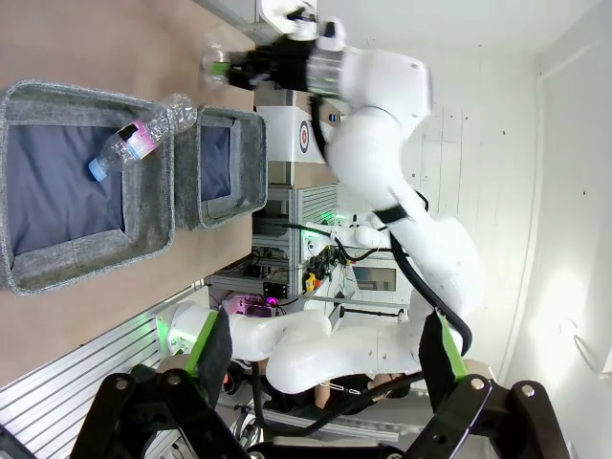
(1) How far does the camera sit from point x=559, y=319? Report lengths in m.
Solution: The camera is separated from point x=559, y=319 by 2.16 m.
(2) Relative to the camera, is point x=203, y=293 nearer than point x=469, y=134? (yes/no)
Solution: yes
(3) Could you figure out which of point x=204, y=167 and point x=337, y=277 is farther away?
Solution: From the camera's viewpoint, the farther of point x=204, y=167 and point x=337, y=277 is point x=337, y=277.
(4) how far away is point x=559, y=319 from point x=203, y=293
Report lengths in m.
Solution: Point x=203, y=293 and point x=559, y=319 sit about 2.61 m from each other.
